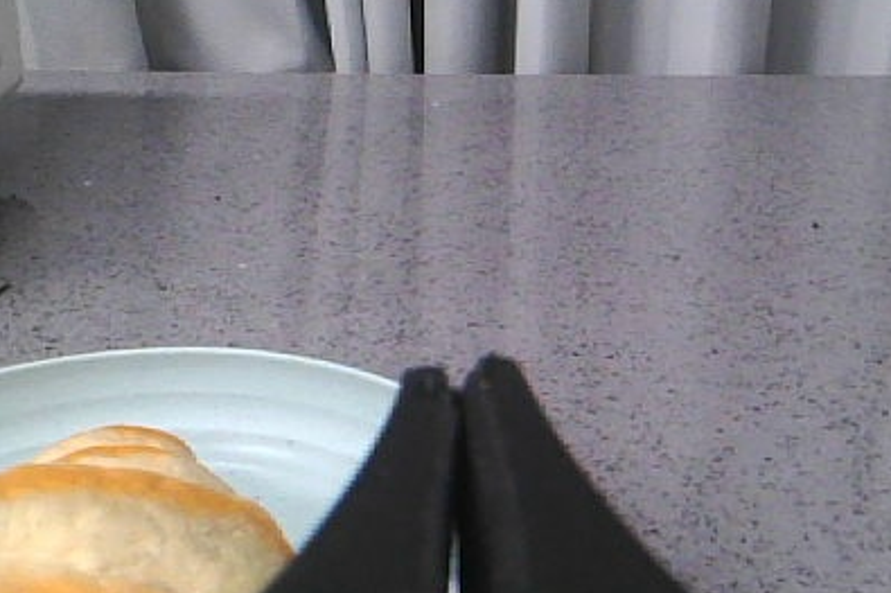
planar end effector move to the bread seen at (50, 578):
left: 69 mm, down: 58 mm
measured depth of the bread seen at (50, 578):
180 mm
